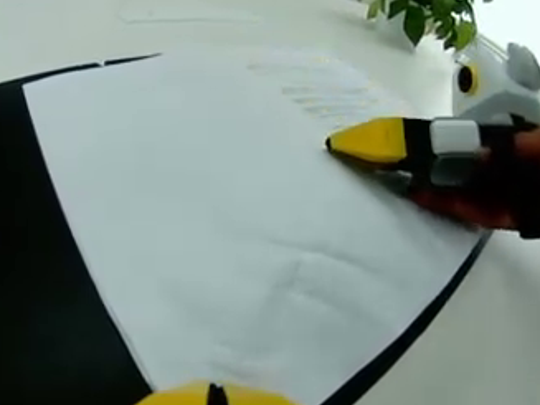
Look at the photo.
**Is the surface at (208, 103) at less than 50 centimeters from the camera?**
yes

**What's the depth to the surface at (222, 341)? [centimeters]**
about 13.0 centimeters

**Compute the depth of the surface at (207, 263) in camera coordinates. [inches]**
about 6.1 inches

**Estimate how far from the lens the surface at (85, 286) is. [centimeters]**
about 12.9 centimeters

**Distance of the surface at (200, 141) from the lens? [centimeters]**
about 21.8 centimeters

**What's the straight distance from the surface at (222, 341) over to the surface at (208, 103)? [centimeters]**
about 18.3 centimeters

